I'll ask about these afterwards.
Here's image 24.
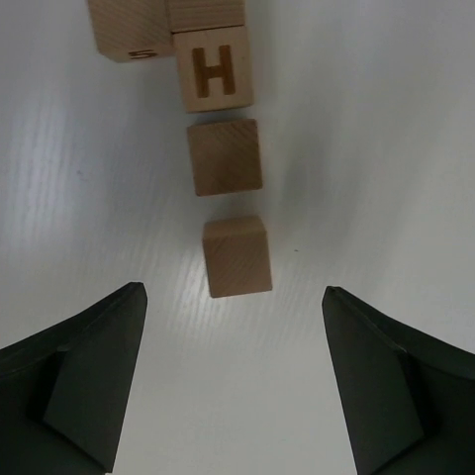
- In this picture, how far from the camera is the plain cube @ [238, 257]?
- 0.172 metres
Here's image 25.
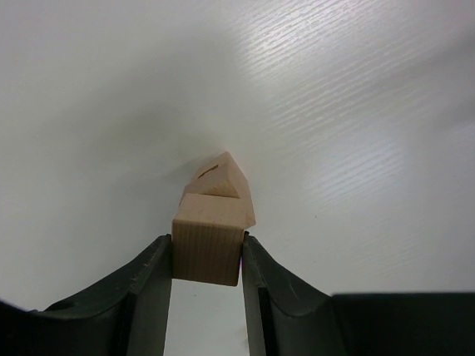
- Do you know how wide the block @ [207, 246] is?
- 0.028 metres
